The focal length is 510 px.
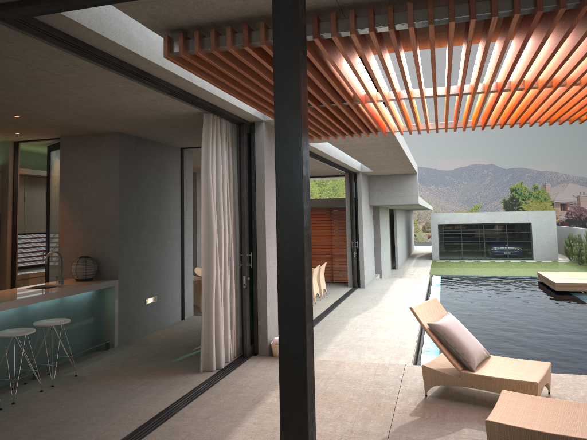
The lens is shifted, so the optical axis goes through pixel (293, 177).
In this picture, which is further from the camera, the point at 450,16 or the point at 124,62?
the point at 124,62

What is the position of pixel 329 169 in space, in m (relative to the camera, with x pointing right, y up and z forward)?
(0.96, 0.22, 13.40)

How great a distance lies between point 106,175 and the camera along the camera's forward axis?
7.14 metres

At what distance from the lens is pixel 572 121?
5992mm

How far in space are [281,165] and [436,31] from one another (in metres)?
1.90

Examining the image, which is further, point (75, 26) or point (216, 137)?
point (216, 137)

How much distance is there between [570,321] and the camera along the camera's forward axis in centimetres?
940

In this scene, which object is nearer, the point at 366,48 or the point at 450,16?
the point at 450,16

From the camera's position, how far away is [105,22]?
11.3ft

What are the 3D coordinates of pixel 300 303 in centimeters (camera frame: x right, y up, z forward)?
(3, -53, 213)

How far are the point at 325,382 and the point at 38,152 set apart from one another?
21.9ft

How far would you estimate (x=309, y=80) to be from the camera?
417 centimetres

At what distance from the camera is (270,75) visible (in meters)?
3.90

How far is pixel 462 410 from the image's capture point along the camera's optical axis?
444 cm

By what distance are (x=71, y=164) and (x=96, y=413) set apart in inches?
154

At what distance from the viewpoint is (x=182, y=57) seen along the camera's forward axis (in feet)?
11.4

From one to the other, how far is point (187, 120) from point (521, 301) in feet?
29.8

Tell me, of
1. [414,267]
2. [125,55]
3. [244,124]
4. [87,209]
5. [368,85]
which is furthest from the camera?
[414,267]

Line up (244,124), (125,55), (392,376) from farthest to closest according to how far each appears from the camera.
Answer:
(244,124)
(392,376)
(125,55)

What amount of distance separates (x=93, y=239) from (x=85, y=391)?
2.50m

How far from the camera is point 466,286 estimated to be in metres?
14.1

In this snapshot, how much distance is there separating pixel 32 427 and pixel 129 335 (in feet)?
9.66

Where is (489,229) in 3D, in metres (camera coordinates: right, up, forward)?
(11.44, -3.03, 29.51)
